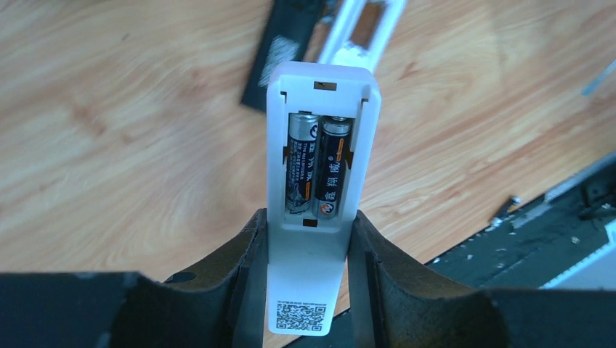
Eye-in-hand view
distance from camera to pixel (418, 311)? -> 54 mm
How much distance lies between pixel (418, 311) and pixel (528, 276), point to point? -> 431 mm
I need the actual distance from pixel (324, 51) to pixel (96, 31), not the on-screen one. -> 178 mm
